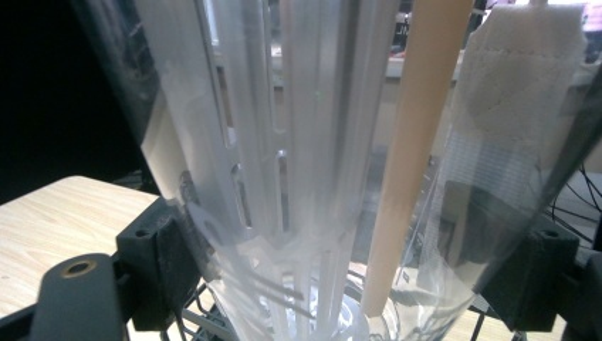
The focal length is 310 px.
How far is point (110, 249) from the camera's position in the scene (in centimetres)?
39.9

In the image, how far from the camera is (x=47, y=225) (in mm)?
450

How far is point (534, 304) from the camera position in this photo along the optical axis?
0.069 metres

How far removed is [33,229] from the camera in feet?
1.452

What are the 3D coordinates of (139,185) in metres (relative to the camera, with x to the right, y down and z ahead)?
(-0.790, 0.069, 1.516)

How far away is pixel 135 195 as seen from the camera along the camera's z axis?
1.679ft

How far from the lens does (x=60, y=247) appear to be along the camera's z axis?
0.406 m

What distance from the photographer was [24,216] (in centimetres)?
47.2

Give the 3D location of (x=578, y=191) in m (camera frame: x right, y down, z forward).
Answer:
(1.224, 0.087, 1.342)

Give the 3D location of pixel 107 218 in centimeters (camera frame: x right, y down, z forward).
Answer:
(-28.9, 7.0, 46.0)

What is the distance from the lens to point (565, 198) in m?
1.420

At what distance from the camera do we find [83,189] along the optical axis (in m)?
0.535
